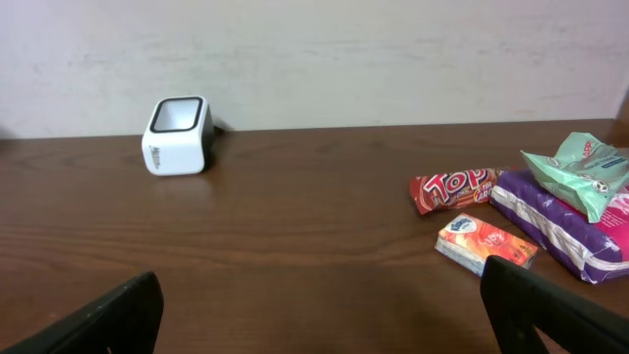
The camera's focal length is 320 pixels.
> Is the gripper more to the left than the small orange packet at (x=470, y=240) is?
Yes
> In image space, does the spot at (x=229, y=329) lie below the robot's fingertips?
Yes.
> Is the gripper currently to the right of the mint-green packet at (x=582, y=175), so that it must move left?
No
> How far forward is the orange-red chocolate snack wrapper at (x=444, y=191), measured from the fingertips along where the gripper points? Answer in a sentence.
The approach depth from the fingertips to the orange-red chocolate snack wrapper at (x=444, y=191) is about 25.1 centimetres.
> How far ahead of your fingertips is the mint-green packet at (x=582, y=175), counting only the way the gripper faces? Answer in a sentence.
The mint-green packet at (x=582, y=175) lies ahead of the gripper tips, along the gripper axis, by 19.6 centimetres.
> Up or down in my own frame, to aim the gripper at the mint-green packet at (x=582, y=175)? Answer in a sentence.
For pointing at the mint-green packet at (x=582, y=175), the required vertical shift in the gripper's own frame is down.
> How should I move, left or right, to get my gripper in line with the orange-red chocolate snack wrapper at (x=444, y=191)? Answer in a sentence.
The orange-red chocolate snack wrapper at (x=444, y=191) lies to the gripper's right.
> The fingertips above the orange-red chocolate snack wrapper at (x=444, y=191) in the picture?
No.
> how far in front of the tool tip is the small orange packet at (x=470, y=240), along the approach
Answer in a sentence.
The approach depth from the fingertips to the small orange packet at (x=470, y=240) is about 17.5 centimetres.
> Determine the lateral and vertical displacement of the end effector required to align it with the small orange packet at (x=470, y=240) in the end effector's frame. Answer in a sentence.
Aligning the claw with the small orange packet at (x=470, y=240) in the gripper frame takes 14.8 centimetres to the right and 10.8 centimetres down.
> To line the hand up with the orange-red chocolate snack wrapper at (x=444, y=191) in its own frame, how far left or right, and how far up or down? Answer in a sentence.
The alignment correction needed for the orange-red chocolate snack wrapper at (x=444, y=191) in the gripper's frame is 14.9 centimetres to the right and 9.5 centimetres down.
